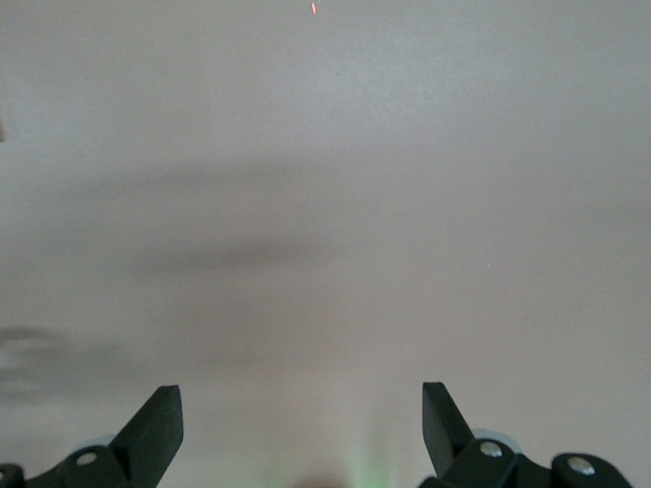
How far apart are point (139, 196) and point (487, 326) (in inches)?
21.03

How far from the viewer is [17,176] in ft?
1.77

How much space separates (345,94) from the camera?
20.34 inches

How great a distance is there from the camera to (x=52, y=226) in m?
0.56

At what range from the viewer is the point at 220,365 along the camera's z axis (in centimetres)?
62.7

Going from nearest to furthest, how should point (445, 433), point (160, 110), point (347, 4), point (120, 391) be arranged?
point (445, 433) < point (347, 4) < point (160, 110) < point (120, 391)

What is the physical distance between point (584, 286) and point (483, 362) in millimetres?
188

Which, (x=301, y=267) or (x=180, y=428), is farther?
(x=301, y=267)

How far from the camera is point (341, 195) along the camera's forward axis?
1.819ft

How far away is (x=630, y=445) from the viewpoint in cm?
68.5

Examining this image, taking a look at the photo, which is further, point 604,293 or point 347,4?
point 604,293

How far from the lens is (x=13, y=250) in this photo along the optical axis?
22.38 inches

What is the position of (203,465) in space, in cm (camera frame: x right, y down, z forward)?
(-20.3, 37.0, 68.3)

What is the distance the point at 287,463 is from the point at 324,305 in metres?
0.30

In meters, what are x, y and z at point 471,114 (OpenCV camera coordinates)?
(0.189, -0.167, 0.526)

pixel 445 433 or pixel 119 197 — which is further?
pixel 119 197

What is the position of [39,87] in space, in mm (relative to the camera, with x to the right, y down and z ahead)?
(-356, -195, 508)

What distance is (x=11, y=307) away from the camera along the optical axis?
59.3 cm

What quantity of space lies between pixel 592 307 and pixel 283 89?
54.9 centimetres

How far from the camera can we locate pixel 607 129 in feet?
1.75

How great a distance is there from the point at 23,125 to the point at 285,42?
0.35 m

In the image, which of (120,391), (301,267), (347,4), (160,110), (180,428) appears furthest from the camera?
(120,391)

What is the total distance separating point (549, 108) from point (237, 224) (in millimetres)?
440
